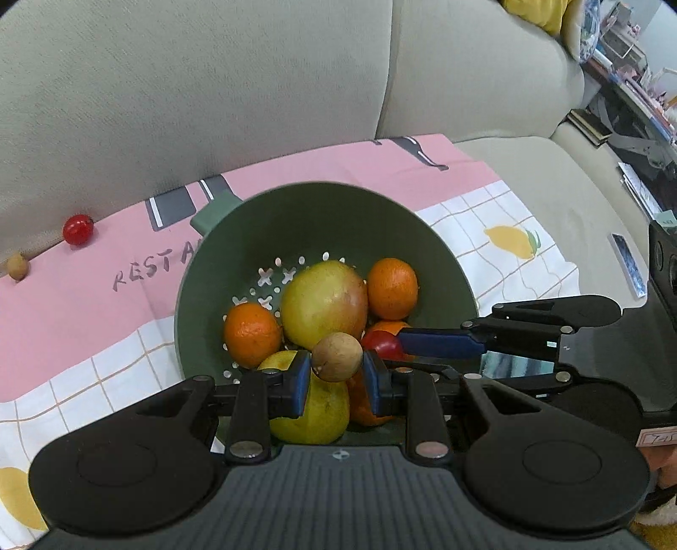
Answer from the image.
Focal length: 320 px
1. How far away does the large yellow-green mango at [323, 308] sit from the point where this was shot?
200 mm.
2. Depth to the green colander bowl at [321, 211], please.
224 mm.
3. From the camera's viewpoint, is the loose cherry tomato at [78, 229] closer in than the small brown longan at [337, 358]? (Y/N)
N.
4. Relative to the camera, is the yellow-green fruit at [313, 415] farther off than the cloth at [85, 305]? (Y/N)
N.
